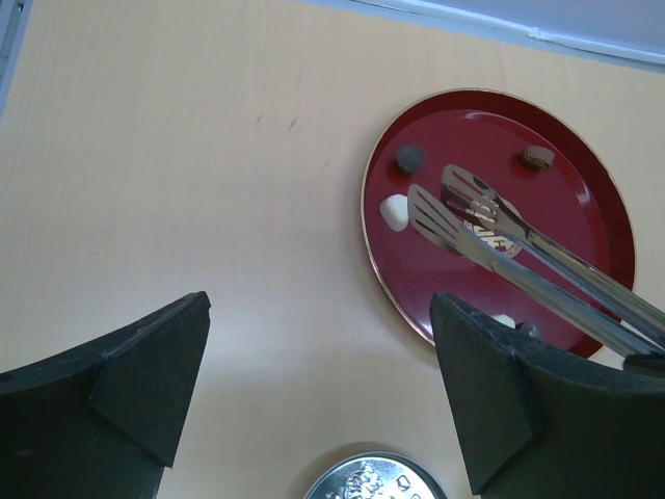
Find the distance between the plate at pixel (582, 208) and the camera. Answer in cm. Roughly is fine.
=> 45 centimetres.
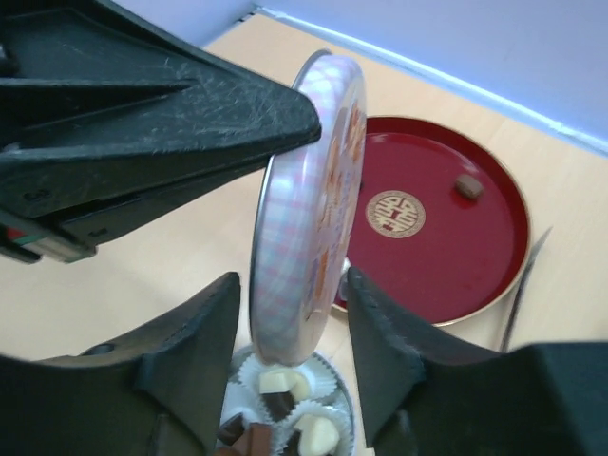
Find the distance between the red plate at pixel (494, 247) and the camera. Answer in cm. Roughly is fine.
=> 43 centimetres.
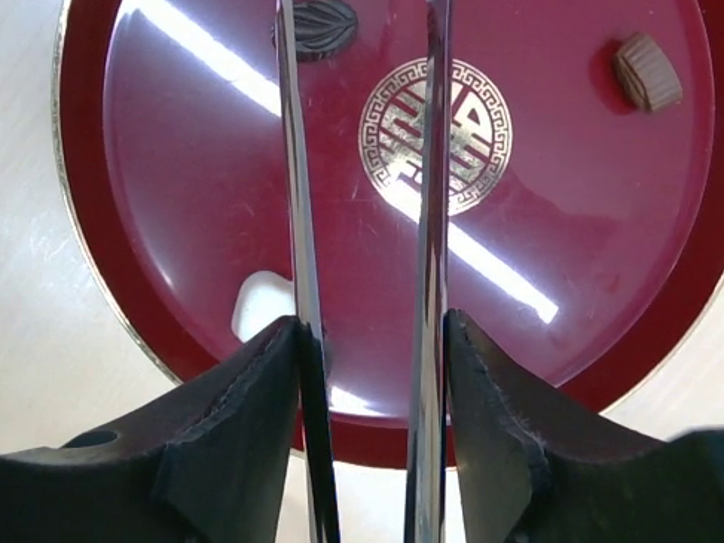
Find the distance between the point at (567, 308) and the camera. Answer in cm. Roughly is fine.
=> 29 centimetres.
